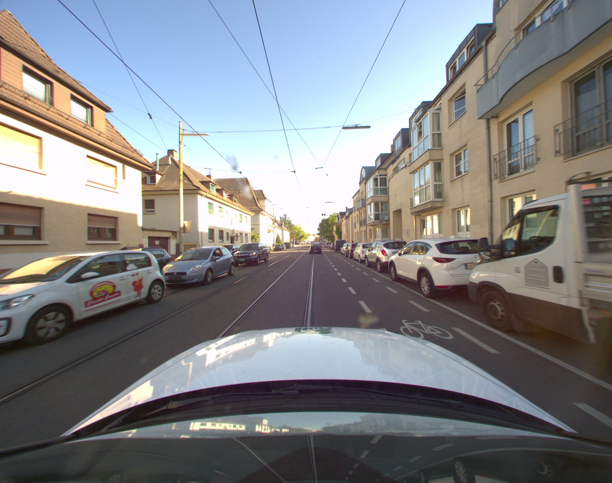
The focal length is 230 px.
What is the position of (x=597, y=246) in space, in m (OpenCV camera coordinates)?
(3.41, 0.08, 2.73)

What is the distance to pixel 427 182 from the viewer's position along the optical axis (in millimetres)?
12769

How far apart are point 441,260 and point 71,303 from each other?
778 cm

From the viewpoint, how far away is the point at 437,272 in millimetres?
5893

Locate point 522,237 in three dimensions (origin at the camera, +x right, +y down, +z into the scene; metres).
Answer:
(3.82, -0.04, 4.11)

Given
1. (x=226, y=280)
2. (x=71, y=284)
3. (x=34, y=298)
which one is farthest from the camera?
(x=226, y=280)

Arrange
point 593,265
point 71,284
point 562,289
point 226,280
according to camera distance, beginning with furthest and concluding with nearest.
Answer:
1. point 226,280
2. point 71,284
3. point 562,289
4. point 593,265

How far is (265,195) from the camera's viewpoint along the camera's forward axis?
55.7 m

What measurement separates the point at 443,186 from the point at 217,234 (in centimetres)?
2329

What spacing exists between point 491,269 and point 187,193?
24681mm

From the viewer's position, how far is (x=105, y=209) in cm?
1256

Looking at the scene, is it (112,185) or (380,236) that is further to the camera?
(380,236)

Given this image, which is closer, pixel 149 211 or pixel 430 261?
pixel 430 261

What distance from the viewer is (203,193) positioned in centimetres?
2328

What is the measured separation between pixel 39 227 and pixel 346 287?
1302cm

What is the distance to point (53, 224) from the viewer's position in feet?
32.9

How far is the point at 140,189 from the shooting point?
15194 mm

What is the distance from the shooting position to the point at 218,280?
31.5 feet

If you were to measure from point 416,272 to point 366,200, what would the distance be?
24208mm

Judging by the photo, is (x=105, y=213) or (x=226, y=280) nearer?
(x=226, y=280)

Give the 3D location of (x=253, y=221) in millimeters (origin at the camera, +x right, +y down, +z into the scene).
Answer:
(-11945, -3969, 48520)

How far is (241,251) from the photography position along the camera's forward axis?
16.0 m

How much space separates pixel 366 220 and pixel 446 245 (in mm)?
24491
